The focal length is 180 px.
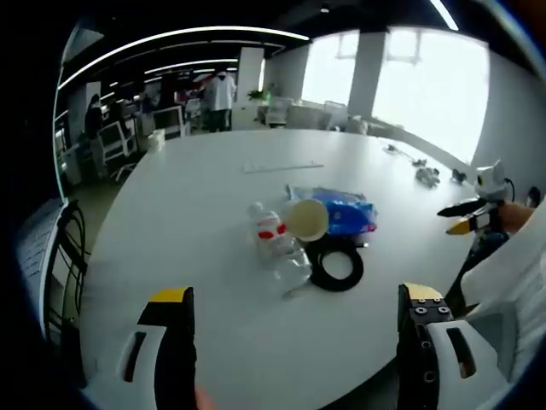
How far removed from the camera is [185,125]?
214.2cm

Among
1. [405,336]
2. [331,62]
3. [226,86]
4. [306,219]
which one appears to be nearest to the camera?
[405,336]

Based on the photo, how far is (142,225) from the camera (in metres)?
0.306

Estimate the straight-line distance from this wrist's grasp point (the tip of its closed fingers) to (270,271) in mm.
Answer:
163

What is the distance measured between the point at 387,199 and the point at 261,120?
310.9cm

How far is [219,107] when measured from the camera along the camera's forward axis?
2231mm

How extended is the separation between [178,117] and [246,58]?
377.3cm

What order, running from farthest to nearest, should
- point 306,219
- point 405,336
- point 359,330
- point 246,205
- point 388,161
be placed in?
point 388,161 > point 246,205 > point 306,219 > point 359,330 > point 405,336

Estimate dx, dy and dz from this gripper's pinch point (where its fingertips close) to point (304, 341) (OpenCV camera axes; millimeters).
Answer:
(21, 118, 67)

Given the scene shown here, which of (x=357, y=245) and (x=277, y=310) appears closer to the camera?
(x=277, y=310)

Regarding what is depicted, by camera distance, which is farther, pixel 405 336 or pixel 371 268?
pixel 371 268

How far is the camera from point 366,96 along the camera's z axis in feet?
7.729

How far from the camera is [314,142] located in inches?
36.26

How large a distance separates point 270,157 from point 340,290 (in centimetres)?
54.1

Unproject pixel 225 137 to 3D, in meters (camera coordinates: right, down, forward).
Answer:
(-0.340, -0.383, 0.848)

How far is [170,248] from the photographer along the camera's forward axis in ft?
0.909

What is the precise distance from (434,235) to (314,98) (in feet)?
13.676

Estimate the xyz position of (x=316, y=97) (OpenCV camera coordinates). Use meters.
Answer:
(0.577, -2.589, 3.532)

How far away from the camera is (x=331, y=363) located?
0.166 meters

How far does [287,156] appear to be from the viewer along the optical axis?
68.8 centimetres

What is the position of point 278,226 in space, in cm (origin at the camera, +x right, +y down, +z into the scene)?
(-1.9, 2.4, 28.0)

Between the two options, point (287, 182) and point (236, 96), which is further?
point (236, 96)

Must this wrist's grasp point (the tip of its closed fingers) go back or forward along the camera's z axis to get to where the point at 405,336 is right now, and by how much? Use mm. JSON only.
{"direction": "back", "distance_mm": 63}

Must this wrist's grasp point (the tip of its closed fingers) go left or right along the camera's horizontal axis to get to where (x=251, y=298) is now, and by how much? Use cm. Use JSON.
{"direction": "left", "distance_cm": 5.4}

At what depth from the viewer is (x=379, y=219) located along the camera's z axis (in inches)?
16.86

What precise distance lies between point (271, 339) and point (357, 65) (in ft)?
11.693

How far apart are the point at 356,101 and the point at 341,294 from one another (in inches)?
127.78
